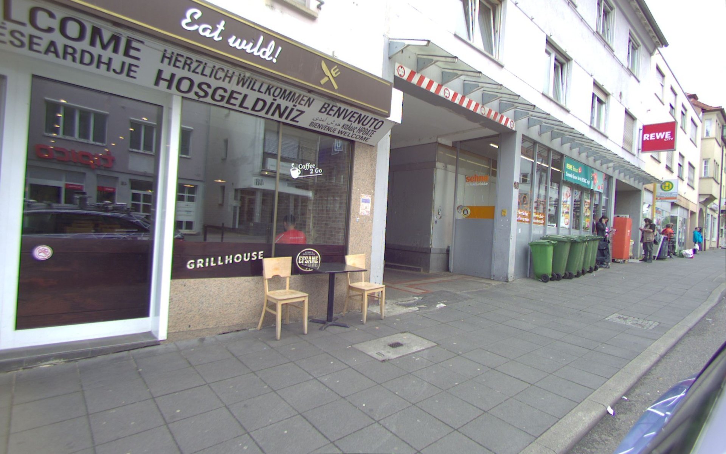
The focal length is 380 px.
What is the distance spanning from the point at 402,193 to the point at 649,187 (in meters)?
13.2

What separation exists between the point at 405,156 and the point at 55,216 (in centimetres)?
1067

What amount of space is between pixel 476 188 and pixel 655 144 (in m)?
9.78

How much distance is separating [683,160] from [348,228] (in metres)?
25.8

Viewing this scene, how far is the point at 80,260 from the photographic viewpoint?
143 inches

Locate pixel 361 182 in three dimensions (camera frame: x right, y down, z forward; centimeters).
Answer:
(5, -57, 554)

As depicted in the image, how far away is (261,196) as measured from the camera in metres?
7.35

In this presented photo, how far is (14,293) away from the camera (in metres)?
3.31

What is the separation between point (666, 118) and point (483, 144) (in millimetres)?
14148

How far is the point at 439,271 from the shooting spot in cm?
961

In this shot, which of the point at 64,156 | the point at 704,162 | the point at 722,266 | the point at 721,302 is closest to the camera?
the point at 721,302

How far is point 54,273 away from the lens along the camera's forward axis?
137 inches

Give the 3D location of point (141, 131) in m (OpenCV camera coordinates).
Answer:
(-3.72, -1.51, 6.44)

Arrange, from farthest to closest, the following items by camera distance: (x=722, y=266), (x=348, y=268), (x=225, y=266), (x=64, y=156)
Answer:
(x=722, y=266)
(x=64, y=156)
(x=348, y=268)
(x=225, y=266)

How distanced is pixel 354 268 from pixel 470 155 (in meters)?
7.28

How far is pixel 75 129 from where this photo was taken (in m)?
6.79

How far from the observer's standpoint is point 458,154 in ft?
32.2

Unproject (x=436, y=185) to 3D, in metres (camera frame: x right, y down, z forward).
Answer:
(2.00, -0.92, 9.58)

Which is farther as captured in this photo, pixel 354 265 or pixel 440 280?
pixel 440 280

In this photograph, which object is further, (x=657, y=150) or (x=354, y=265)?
(x=657, y=150)

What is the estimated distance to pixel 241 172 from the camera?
320 inches

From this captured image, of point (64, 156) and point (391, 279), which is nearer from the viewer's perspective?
point (391, 279)

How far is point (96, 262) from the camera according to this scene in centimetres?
368
